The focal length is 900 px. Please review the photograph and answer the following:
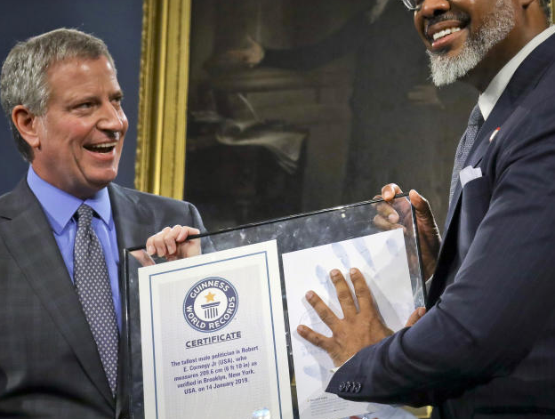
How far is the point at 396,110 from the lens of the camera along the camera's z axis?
4358 mm

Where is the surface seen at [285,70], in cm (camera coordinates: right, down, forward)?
(4, -69, 452)

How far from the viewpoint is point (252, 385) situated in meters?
2.06

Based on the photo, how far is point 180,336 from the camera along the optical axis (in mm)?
2162

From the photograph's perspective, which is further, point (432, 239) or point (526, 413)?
point (432, 239)

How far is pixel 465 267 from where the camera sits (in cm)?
163

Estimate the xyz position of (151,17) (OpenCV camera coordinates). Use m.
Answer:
(-0.65, -0.99, 4.70)

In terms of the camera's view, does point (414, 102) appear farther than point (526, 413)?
Yes

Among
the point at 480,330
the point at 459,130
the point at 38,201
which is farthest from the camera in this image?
the point at 459,130

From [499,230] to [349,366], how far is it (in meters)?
0.42

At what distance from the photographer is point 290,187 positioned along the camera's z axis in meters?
4.38

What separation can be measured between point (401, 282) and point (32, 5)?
3.49 meters

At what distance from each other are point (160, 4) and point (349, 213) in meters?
2.96

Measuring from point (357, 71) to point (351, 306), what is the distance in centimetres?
262

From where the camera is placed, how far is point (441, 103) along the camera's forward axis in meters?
4.33

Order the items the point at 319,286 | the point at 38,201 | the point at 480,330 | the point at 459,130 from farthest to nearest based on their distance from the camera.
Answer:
1. the point at 459,130
2. the point at 38,201
3. the point at 319,286
4. the point at 480,330

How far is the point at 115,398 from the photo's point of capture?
222 centimetres

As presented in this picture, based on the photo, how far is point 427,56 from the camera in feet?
14.2

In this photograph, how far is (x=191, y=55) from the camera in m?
4.64

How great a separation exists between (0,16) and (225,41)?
1.22 meters

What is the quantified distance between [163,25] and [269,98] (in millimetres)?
699

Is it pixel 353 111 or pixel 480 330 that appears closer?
pixel 480 330

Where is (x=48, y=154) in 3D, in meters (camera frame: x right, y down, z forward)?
(-0.64, -0.15, 2.56)
